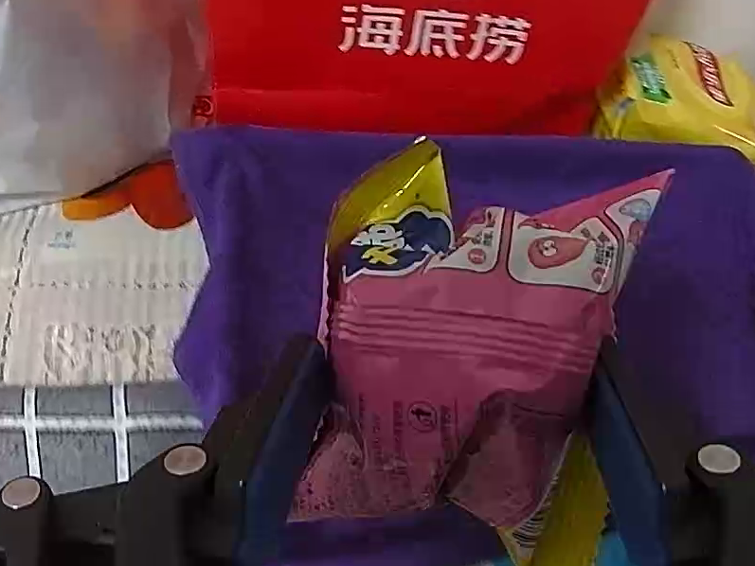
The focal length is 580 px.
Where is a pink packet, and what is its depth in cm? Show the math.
Location: (467, 355)
Endpoints: (339, 289), (588, 384)
Size in pixels = sqrt((588 - 339)^2 + (384 - 289)^2) = 267 px
Physical size ≈ 5.1 cm
Distance from the camera = focal length * physical size / size in pixels = 580 * 5.1 / 267 = 11.1 cm
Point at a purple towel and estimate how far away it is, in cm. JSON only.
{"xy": [725, 309], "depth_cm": 31.3}
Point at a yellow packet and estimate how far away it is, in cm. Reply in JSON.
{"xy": [673, 91], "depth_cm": 38.3}
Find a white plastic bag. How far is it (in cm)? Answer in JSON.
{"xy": [4, 73], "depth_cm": 18.7}
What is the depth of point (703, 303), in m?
0.314
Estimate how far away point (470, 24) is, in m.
0.283
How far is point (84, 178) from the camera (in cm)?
26.6
